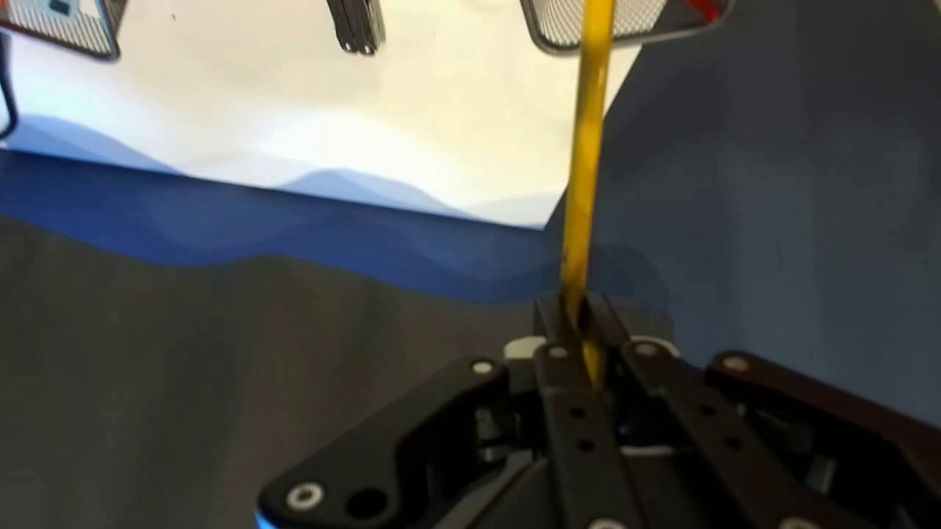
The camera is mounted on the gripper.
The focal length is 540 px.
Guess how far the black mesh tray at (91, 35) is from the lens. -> The black mesh tray at (91, 35) appears at a camera distance of 0.338 m.
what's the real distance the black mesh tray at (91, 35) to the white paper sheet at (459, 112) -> The real-world distance between the black mesh tray at (91, 35) and the white paper sheet at (459, 112) is approximately 0.287 m.
